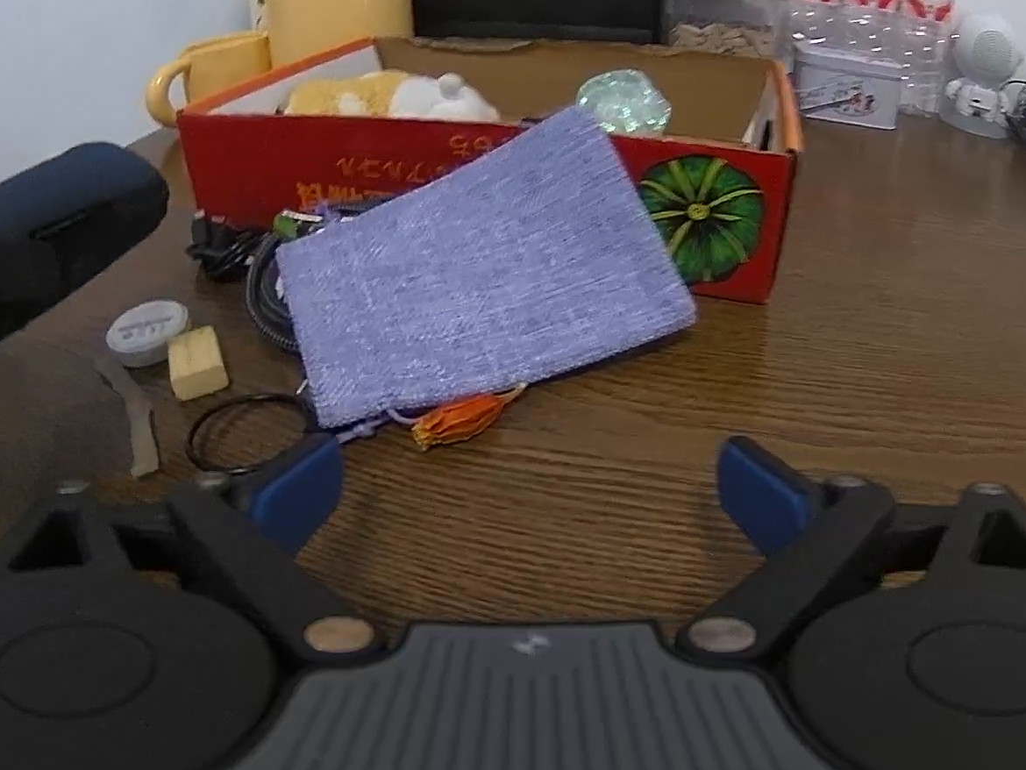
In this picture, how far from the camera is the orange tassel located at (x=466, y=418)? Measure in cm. Close to 20.7 cm.
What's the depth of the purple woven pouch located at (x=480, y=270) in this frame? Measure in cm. Roughly 23.6 cm.
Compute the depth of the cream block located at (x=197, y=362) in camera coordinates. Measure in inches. About 8.9 in from the camera.
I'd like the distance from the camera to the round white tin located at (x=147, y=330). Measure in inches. About 9.7 in from the camera.
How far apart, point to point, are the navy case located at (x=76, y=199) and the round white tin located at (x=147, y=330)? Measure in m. It comes to 0.091 m.
